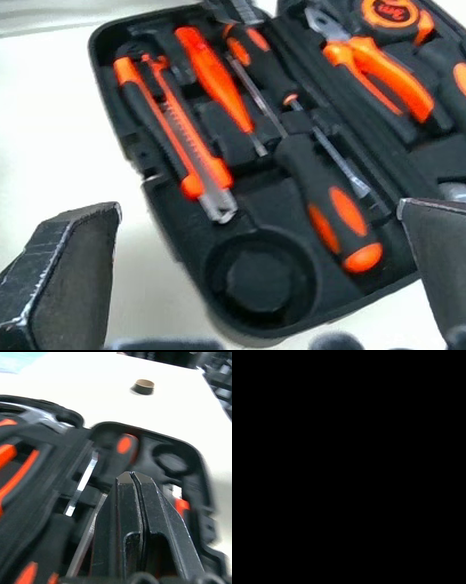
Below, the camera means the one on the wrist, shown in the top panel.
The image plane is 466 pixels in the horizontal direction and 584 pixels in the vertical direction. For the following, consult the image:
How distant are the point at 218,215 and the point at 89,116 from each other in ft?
0.387

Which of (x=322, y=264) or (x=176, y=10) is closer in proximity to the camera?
(x=322, y=264)

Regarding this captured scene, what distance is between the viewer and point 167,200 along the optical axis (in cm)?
24.2

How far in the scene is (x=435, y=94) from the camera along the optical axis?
12.27 inches

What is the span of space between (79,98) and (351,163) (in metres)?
0.181

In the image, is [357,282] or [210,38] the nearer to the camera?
[357,282]

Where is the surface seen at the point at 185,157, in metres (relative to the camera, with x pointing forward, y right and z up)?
(0.260, -0.027, 0.010)

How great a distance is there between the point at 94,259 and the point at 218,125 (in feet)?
0.674

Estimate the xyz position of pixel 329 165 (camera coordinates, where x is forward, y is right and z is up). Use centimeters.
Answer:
(27.1, 5.8, 0.6)

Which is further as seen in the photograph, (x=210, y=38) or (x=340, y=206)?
(x=210, y=38)

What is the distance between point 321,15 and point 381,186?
0.527 ft

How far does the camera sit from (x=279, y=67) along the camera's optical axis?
315mm

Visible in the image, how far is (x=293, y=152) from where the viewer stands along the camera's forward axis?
265 millimetres

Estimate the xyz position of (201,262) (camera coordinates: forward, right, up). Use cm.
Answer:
(22.2, -1.5, -4.3)

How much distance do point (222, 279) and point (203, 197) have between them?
1.91 inches

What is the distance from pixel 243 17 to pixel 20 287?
0.810 ft

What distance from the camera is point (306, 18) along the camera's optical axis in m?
0.355

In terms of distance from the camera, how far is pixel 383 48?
340mm

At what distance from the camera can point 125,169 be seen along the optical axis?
273mm

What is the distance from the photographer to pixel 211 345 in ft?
0.163

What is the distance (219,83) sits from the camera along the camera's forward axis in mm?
299
